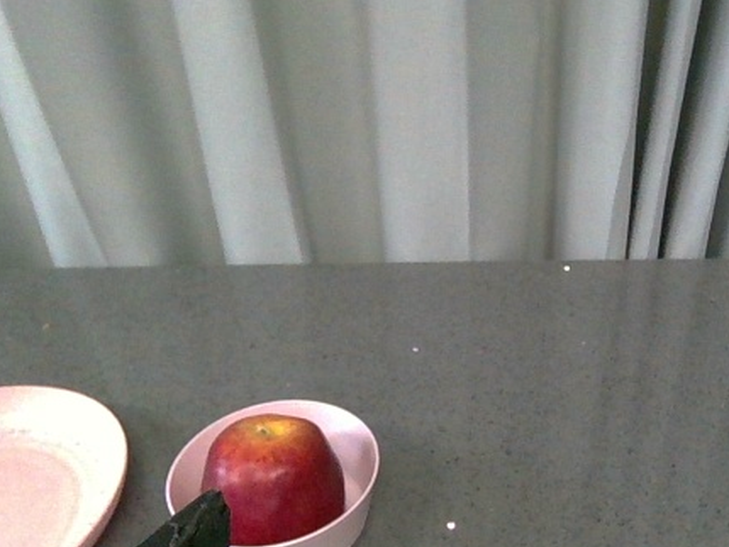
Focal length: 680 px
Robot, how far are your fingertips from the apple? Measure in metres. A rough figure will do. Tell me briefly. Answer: 0.27 m from the fingertips.
